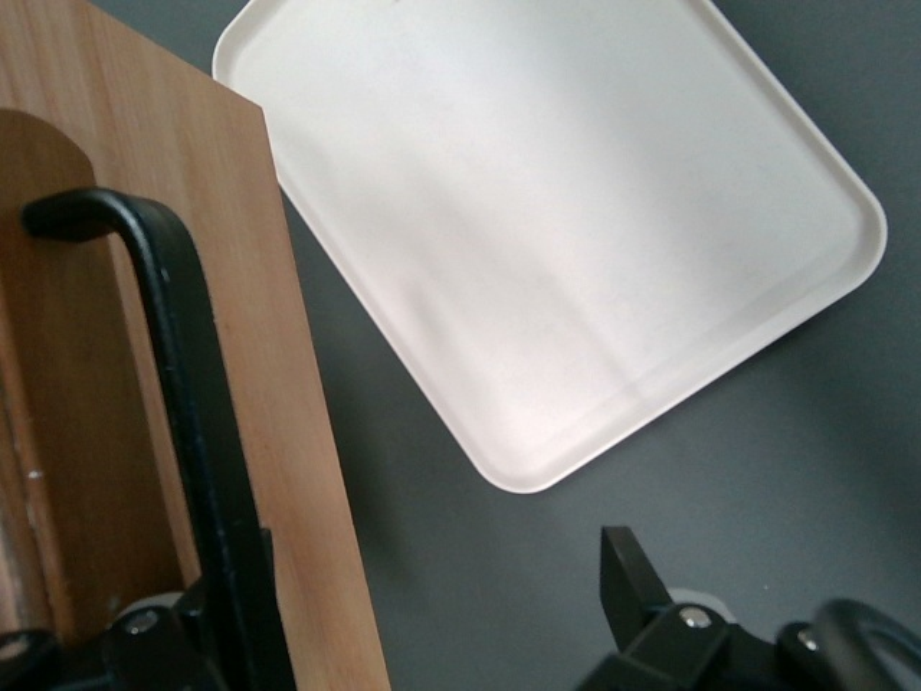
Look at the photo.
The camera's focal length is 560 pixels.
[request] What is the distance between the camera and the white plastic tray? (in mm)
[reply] 340 mm.
